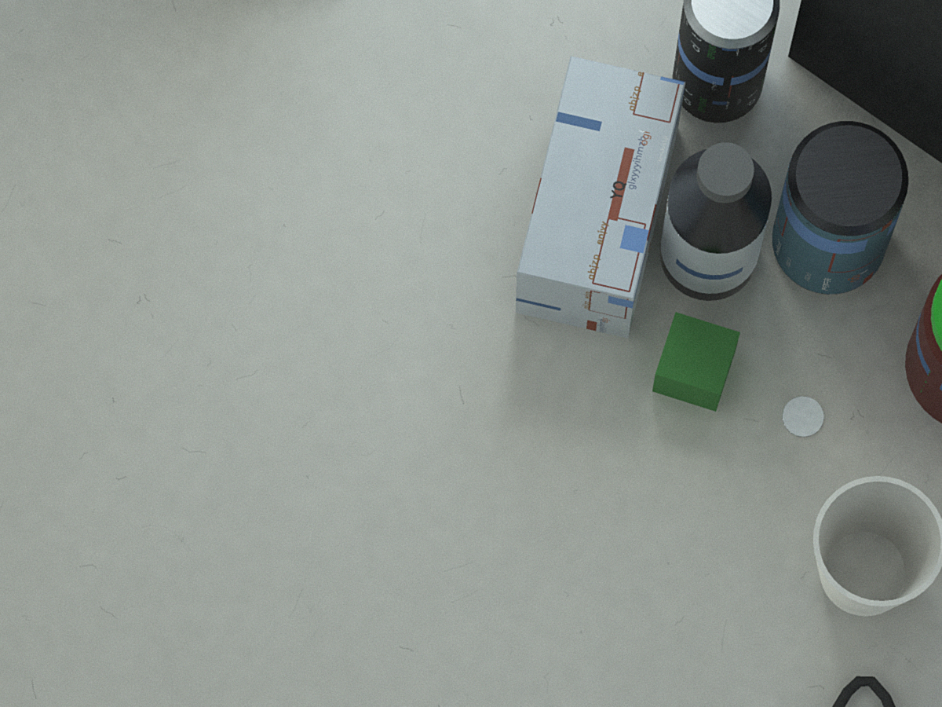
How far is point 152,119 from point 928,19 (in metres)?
0.467

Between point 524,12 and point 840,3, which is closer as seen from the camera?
point 840,3

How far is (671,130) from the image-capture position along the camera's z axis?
203.2 centimetres

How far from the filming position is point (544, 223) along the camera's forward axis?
6.621ft

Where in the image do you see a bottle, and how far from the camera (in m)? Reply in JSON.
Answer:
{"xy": [714, 222], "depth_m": 1.972}

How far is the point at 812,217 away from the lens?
197.7 centimetres

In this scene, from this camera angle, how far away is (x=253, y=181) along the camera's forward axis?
211.0 centimetres

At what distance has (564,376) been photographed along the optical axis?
2078 mm

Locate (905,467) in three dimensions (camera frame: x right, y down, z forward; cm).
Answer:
(24.7, 6.5, 206.3)

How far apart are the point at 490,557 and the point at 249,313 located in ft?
0.654

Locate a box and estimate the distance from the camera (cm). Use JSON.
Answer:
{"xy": [598, 197], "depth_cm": 202.2}

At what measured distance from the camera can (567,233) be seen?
79.39 inches

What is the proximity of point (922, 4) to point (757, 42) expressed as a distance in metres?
0.105

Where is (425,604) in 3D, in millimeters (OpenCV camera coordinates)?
(-26, 141, 2043)

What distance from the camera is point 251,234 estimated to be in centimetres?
210.1

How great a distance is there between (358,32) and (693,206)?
0.270 m

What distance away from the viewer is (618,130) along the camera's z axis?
2032mm
